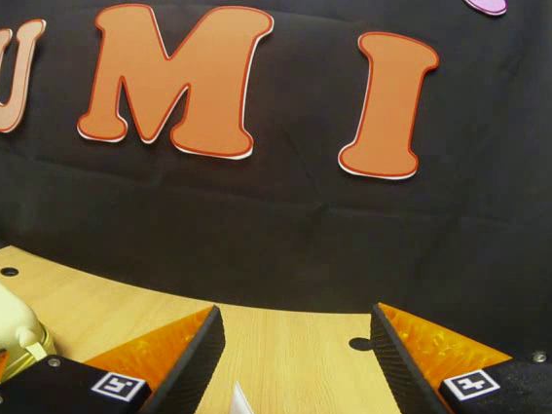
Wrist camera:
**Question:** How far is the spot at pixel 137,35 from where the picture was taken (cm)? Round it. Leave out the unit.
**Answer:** 48

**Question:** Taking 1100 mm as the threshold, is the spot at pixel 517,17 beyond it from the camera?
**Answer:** no

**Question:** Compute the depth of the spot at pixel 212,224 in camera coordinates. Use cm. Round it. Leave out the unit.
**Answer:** 60

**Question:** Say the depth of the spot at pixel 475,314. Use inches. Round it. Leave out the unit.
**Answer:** 27

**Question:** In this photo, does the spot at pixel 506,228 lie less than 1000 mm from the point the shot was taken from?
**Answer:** yes

